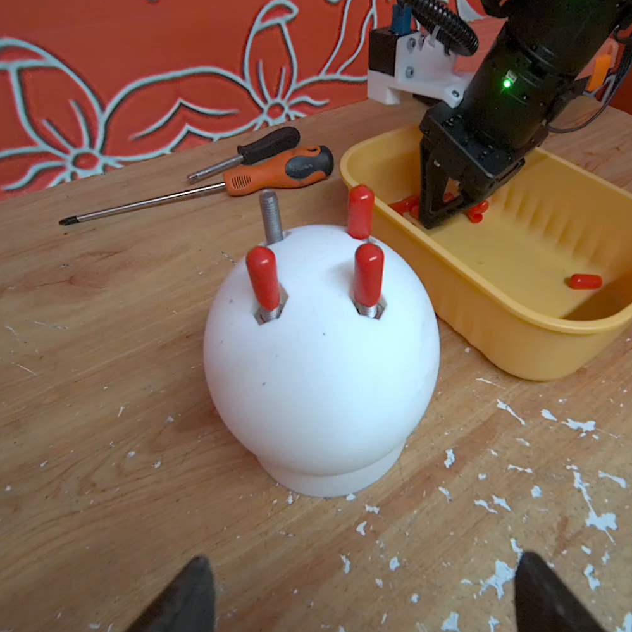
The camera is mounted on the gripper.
(1) In image terms, is the orange-handled screwdriver left of the end effector? True or false?
Solution: True.
(2) My fingers vs the yellow tray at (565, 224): how far apart, left to right? Use centimeters.
Solution: right 17.6
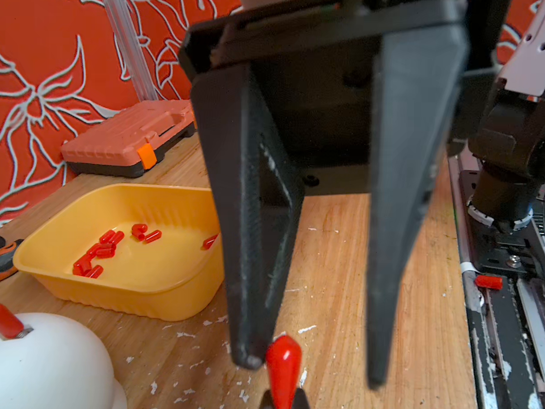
(3) In image terms, is the yellow tray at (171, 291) left of the end effector? True or false?
Solution: True.
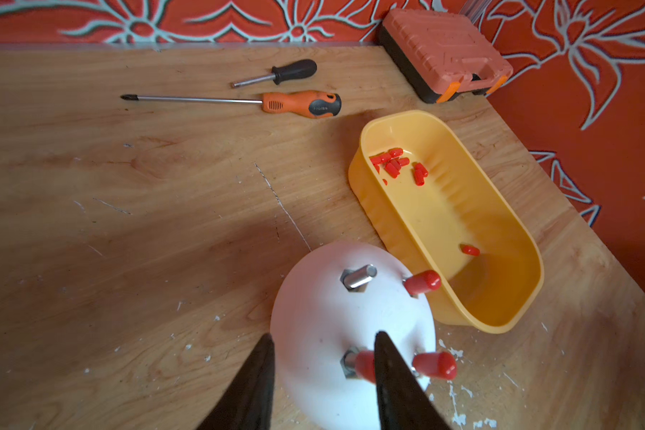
(4) In image terms, is the orange-handled screwdriver left of the end effector? True or false?
Solution: True.
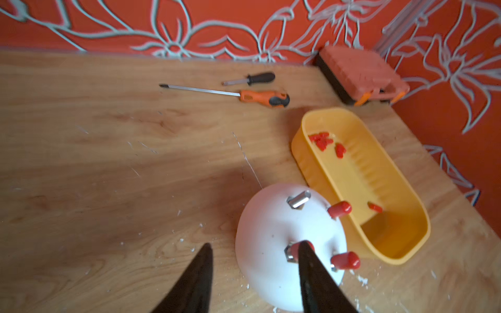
(5) In image terms, is the yellow tray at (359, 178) left of the end effector? True or false?
Solution: False.
